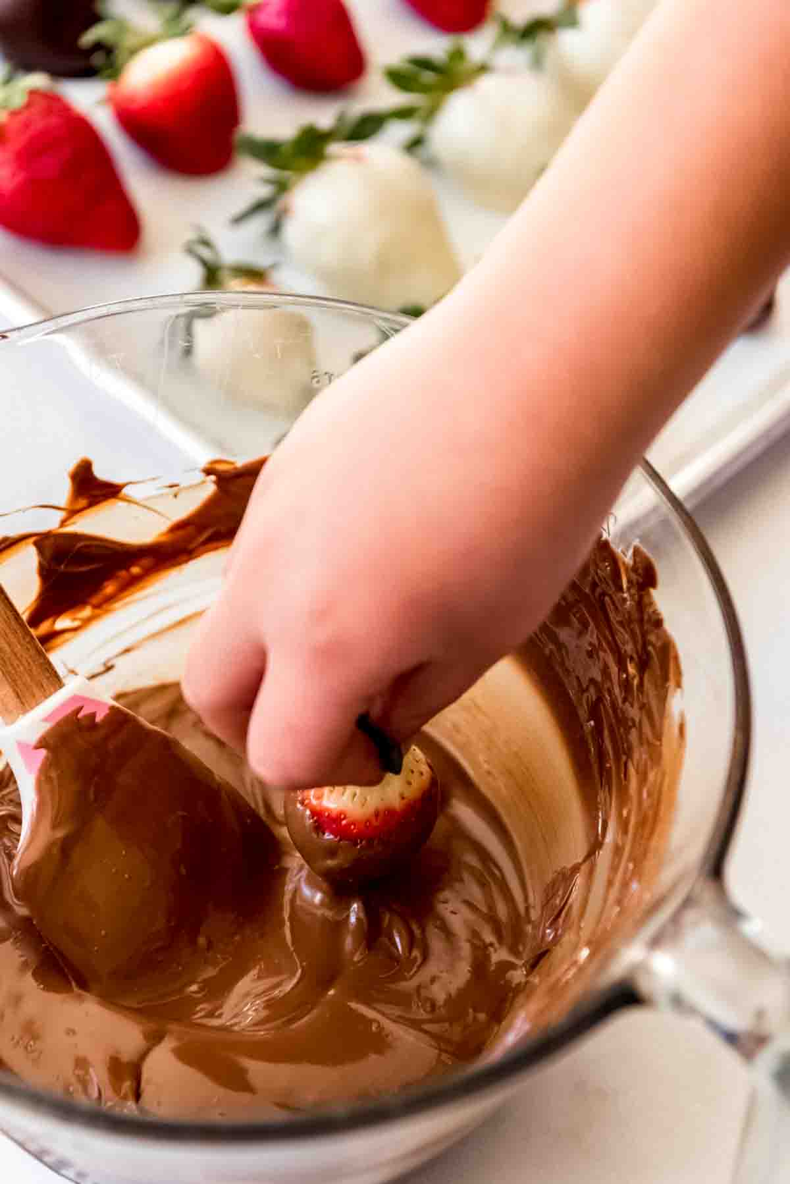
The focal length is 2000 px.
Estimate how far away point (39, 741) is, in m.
0.411
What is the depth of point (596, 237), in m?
0.340
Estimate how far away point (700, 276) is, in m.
0.345
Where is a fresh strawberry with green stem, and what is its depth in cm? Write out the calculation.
Location: (365, 823)
Edge pixels: (299, 850), (440, 792)
Span in the image = √((440 - 299)² + (850 - 792)²) = 152 px
Real span ≈ 3.2 cm
Distance = focal length · real span / span in the image = 2000 · 3.2 / 152 = 42.1 cm
